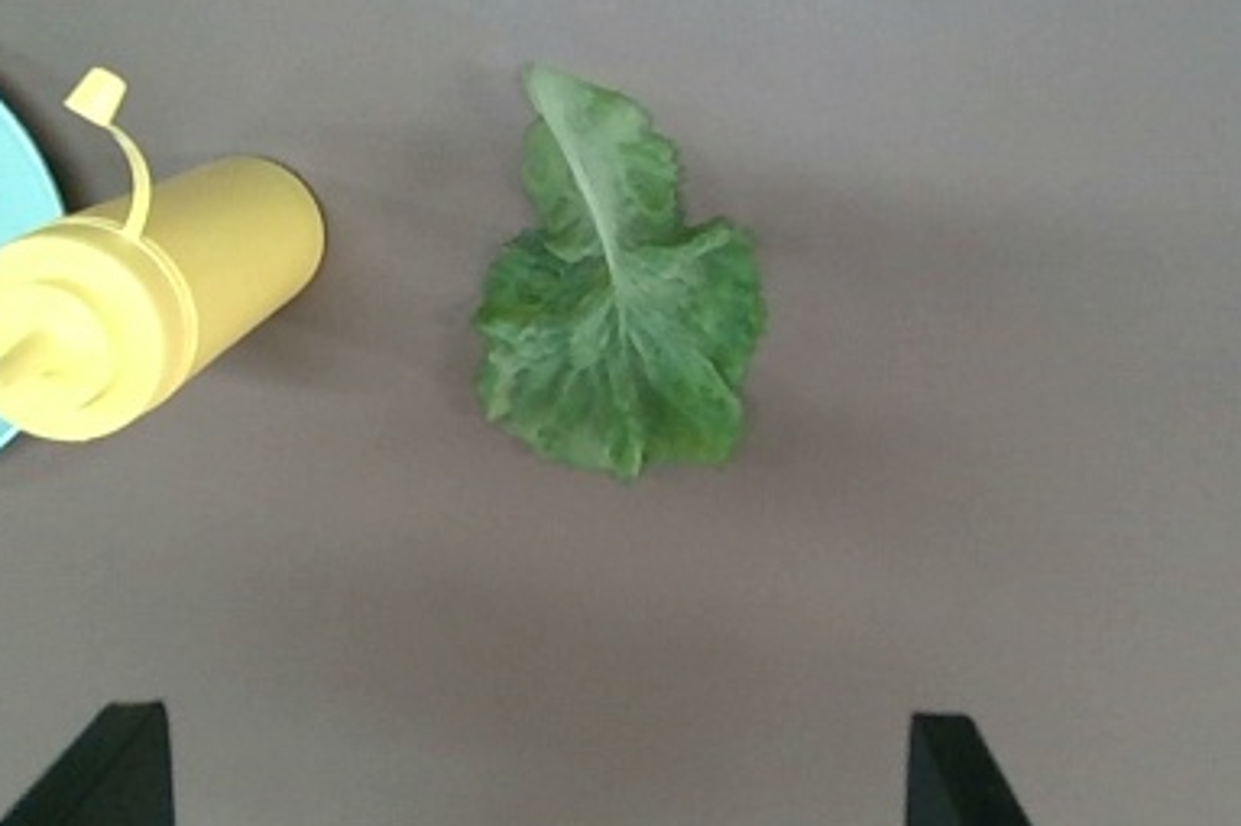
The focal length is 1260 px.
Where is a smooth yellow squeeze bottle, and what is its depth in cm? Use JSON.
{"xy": [140, 296], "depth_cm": 35.5}
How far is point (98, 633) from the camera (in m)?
0.56
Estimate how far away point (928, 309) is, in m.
0.51
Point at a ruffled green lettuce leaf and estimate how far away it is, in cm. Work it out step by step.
Pixel: (623, 296)
Edges: (588, 468), (660, 132)
Size in the image = √((660 − 588)² + (468 − 132)²) = 344 px
Actual size ≈ 14.3 cm
Distance = focal length × actual size / size in the image = 1260 × 14.3 / 344 = 52.4 cm
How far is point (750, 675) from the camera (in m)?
0.55
